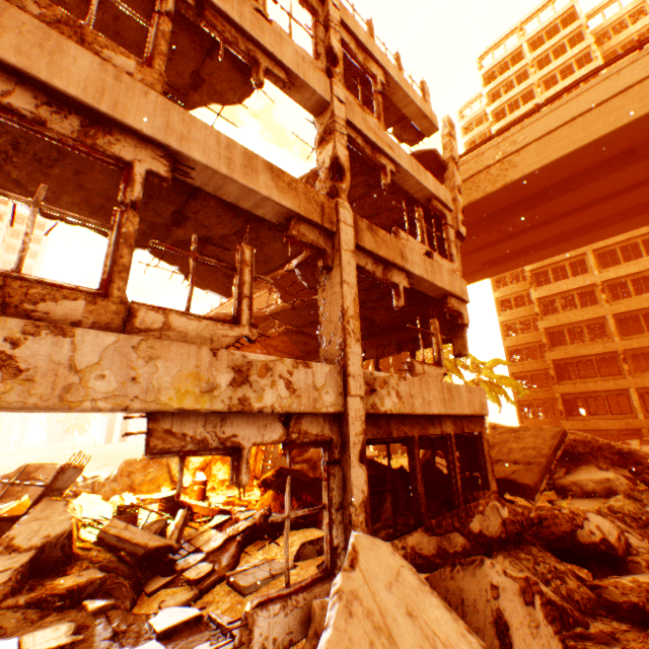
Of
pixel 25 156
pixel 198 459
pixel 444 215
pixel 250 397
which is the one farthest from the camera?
pixel 198 459

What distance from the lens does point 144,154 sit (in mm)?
3689

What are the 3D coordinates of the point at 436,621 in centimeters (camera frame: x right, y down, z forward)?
(94, 250, 274)

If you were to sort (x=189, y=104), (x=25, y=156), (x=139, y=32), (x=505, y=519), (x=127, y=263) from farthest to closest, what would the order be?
(x=189, y=104)
(x=139, y=32)
(x=505, y=519)
(x=25, y=156)
(x=127, y=263)

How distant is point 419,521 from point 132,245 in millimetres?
5944

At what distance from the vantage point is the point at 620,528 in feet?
19.8

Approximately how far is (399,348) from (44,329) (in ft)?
31.7

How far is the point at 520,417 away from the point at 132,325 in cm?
4035

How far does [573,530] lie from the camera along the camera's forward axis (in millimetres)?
5141

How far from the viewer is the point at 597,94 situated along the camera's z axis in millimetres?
15188

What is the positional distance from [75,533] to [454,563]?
660cm

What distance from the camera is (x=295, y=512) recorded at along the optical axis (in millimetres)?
3988

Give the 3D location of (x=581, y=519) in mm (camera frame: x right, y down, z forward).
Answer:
(4156, 3156, 5246)

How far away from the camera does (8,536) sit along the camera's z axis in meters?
5.85

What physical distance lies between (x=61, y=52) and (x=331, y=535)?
6.20 m

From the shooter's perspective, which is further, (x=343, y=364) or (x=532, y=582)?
(x=343, y=364)

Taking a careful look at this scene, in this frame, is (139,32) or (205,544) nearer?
(139,32)

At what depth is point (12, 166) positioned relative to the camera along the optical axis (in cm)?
420

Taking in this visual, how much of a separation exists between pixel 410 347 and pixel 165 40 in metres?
9.20

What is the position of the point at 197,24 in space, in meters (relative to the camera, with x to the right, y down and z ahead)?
(-2.04, -4.80, 5.20)

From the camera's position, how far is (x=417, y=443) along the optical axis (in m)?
5.95

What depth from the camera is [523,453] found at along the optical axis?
32.4 ft

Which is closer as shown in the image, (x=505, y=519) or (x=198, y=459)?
(x=505, y=519)
